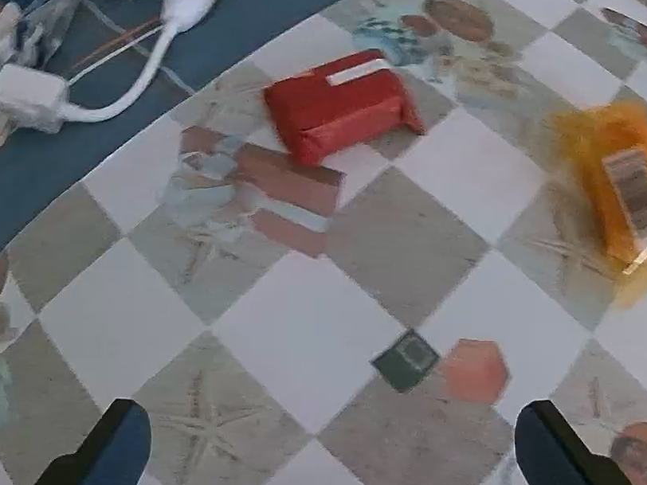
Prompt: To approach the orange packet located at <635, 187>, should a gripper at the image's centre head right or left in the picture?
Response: Right.

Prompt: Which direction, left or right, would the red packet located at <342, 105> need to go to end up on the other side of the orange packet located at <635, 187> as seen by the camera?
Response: Right.

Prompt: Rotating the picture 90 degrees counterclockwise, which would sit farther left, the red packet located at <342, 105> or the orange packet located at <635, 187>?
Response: The red packet.

